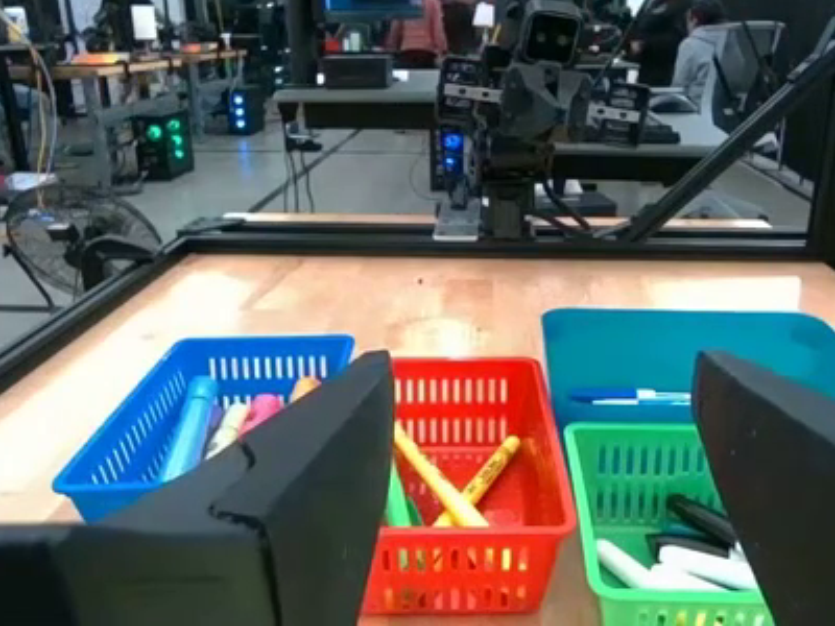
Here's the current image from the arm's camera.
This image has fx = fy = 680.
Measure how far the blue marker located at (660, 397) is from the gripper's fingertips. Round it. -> Around 37 centimeters
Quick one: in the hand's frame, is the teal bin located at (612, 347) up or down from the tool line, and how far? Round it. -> 16 centimeters down
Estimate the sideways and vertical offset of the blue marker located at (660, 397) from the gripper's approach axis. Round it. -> 11 centimeters right / 19 centimeters down
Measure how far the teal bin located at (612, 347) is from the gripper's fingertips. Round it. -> Around 36 centimeters
